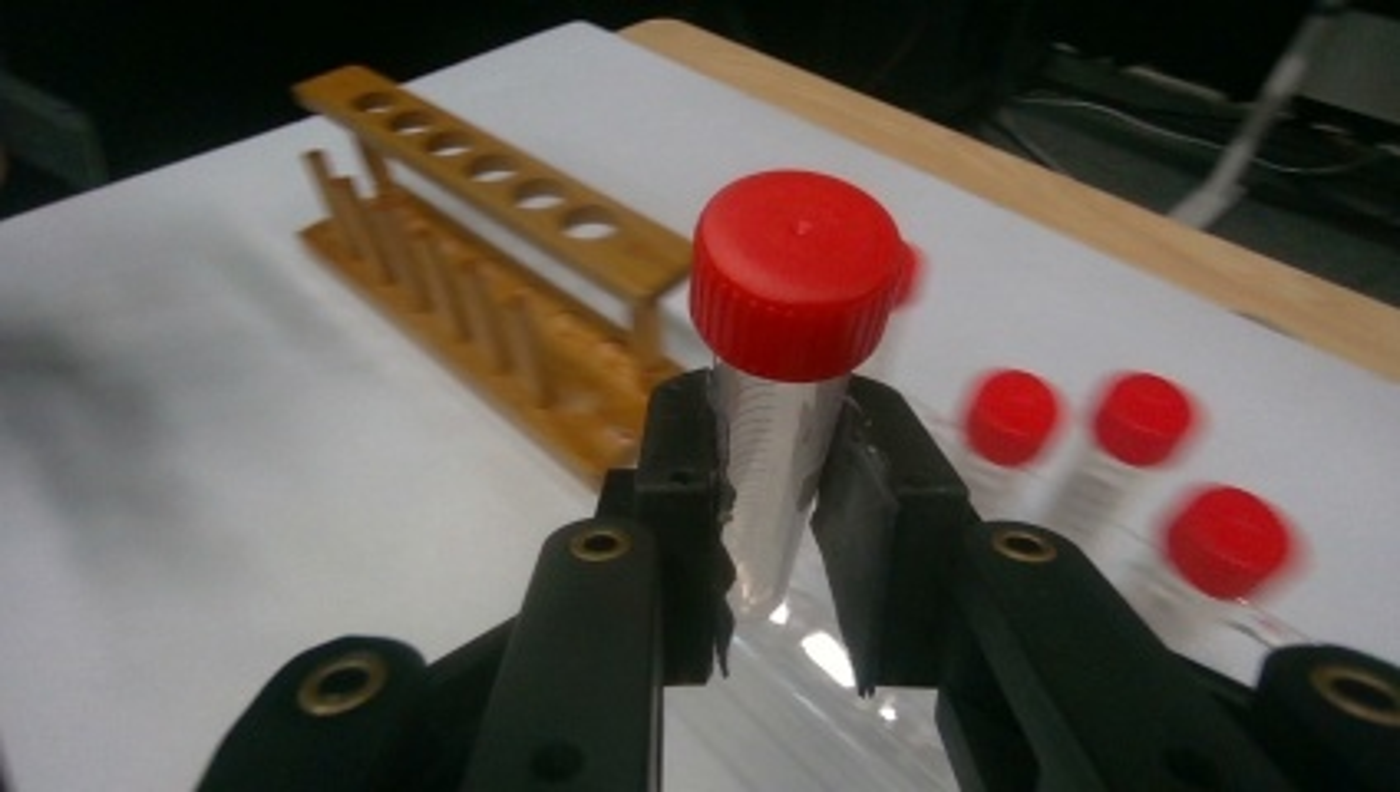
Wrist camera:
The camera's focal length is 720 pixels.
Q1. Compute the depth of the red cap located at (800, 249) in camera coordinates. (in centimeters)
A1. 5.7 centimeters

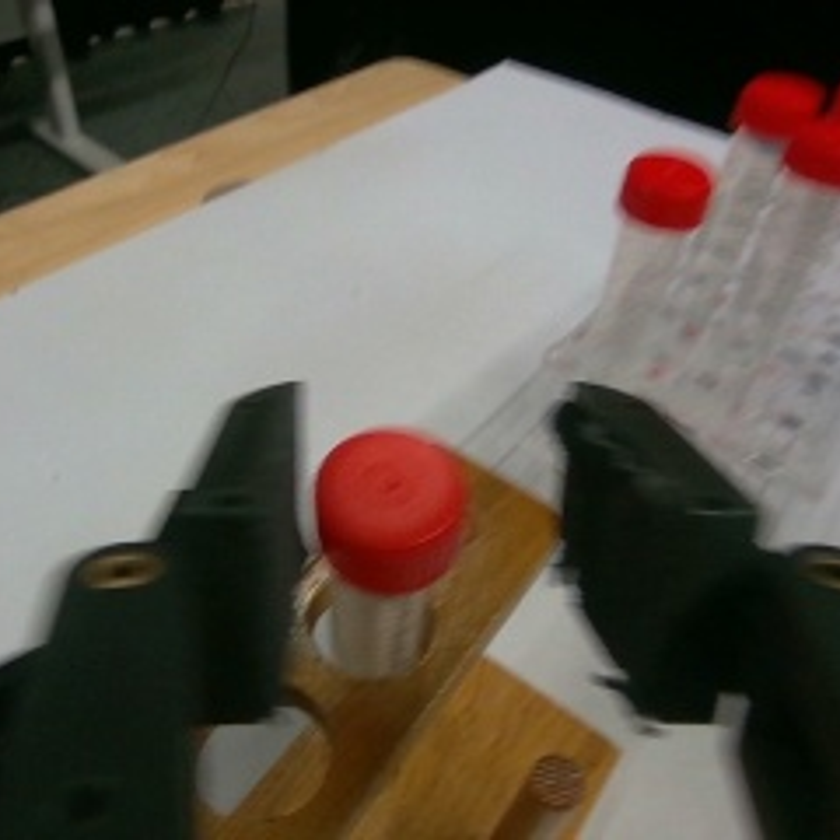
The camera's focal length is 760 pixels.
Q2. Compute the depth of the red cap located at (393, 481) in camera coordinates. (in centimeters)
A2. 8.4 centimeters

